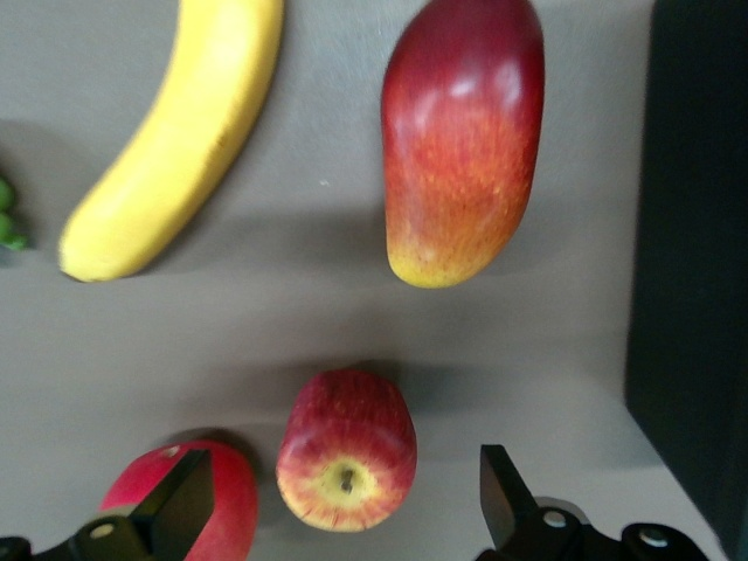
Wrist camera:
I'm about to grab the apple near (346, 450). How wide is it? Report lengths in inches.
2.4 inches
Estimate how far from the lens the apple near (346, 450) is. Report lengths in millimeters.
198 millimeters
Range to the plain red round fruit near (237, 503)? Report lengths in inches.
9.1 inches
